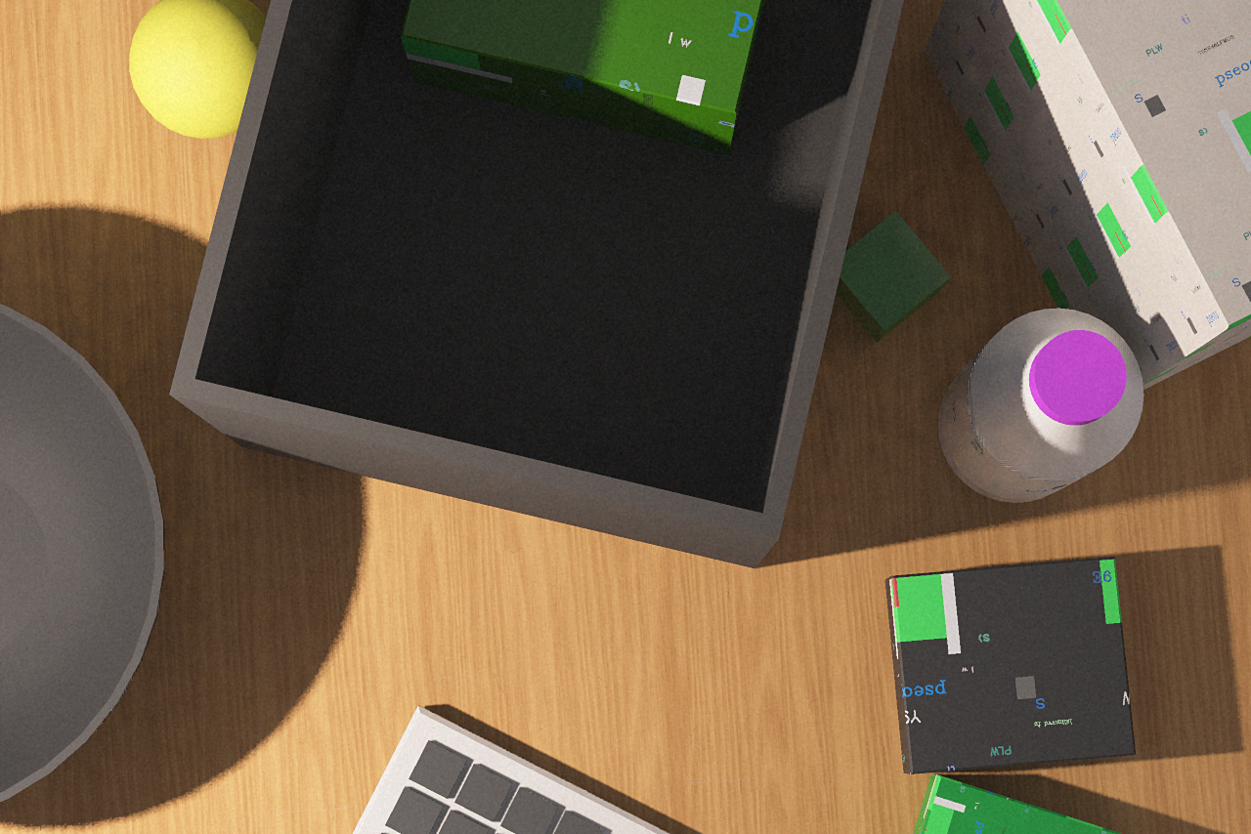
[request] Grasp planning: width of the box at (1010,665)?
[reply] 85mm
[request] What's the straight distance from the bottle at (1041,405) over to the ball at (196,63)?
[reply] 336mm
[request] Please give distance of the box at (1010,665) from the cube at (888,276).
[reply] 150mm
